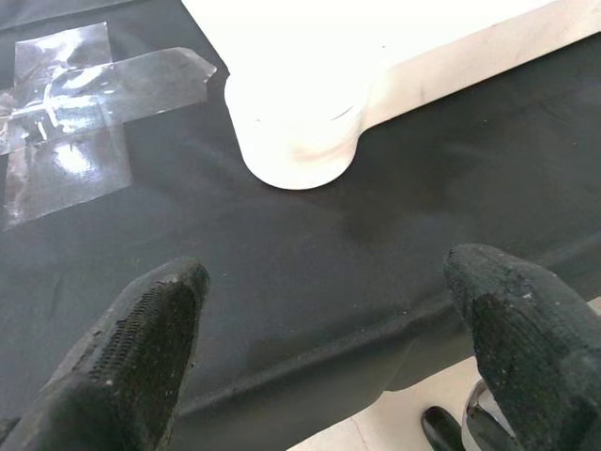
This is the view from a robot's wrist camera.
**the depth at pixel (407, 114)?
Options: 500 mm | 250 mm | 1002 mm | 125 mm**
250 mm

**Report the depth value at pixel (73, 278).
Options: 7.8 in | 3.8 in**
7.8 in

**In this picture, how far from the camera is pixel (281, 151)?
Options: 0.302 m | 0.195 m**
0.195 m

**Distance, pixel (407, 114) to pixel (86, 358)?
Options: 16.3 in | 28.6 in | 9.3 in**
9.3 in

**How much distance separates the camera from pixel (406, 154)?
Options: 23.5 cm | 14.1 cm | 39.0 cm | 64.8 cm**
23.5 cm

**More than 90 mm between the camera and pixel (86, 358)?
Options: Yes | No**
No

